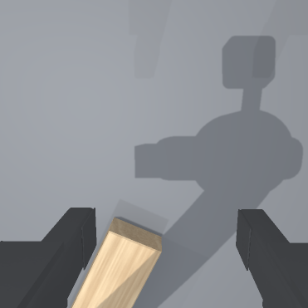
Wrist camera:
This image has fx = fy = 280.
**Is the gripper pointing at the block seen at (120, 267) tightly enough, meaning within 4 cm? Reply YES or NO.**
NO.

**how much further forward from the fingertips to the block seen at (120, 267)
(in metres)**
0.085 m.

